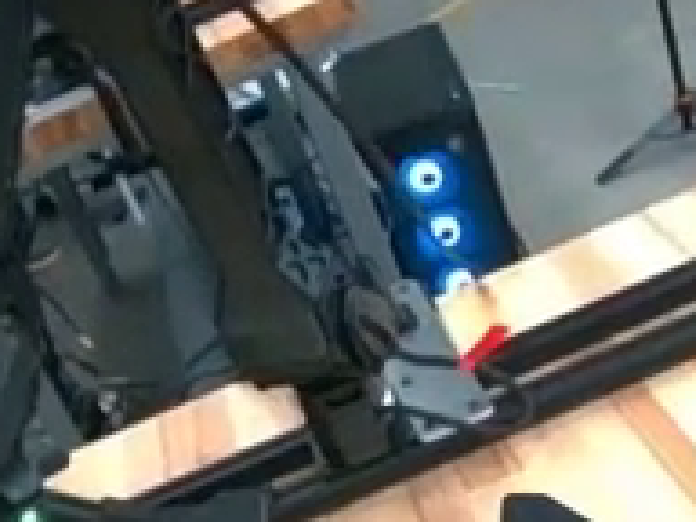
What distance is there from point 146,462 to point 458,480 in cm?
25.0

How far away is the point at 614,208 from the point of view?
266.5cm

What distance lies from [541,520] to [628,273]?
78.0 centimetres

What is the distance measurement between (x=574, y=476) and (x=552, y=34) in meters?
3.062

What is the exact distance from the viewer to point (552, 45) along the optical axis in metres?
3.543

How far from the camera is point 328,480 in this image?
0.754 meters

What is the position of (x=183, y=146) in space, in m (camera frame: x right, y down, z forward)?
(-0.084, -0.057, 0.602)

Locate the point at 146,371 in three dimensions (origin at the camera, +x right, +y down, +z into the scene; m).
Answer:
(-0.365, 0.202, 2.118)

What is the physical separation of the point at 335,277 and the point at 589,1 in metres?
3.232

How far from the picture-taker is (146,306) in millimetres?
2344

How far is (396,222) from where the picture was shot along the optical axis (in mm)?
2192

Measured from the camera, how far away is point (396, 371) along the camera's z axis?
796mm

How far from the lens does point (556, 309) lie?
846 mm

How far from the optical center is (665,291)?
2.627 ft

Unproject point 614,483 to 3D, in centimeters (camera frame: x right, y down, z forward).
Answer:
(15.4, 13.0, 68.6)

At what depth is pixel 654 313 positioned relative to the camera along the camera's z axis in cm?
79.5
